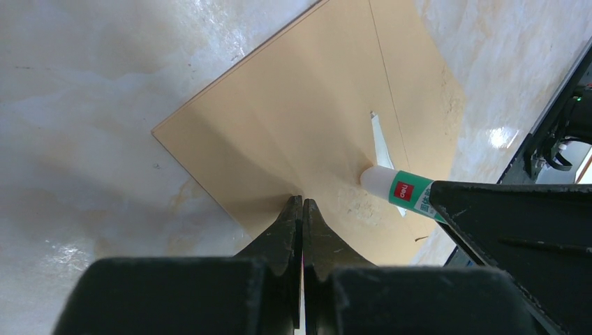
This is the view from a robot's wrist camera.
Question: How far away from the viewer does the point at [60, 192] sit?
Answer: Roughly 3.5 in.

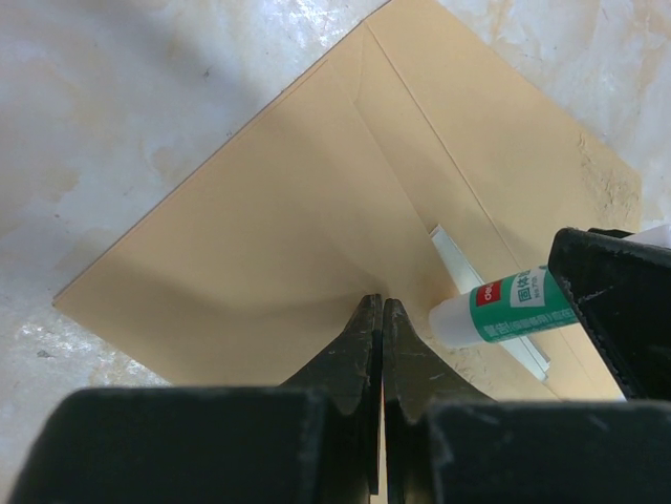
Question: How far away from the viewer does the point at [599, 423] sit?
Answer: Roughly 1.2 in.

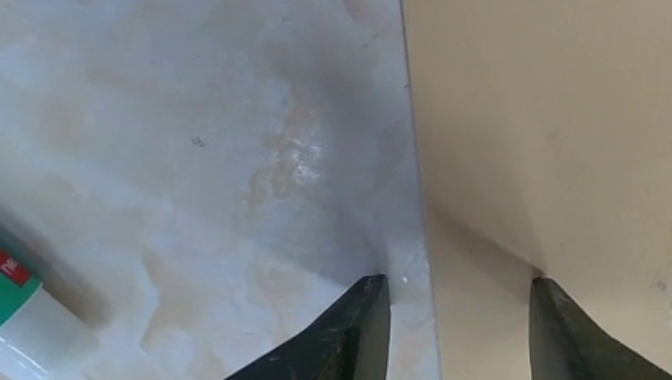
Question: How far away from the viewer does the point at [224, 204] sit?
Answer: Roughly 5.7 in.

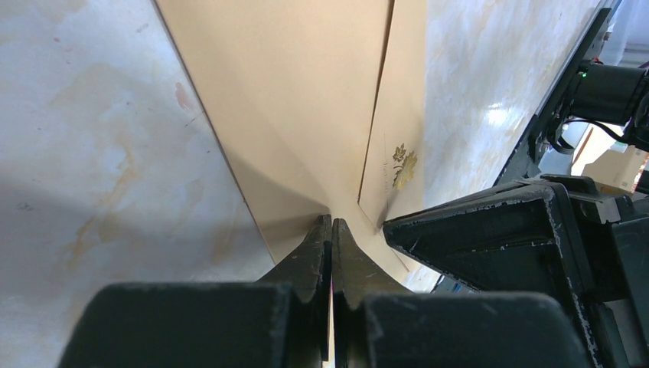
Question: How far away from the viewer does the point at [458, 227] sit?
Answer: Roughly 6.7 in.

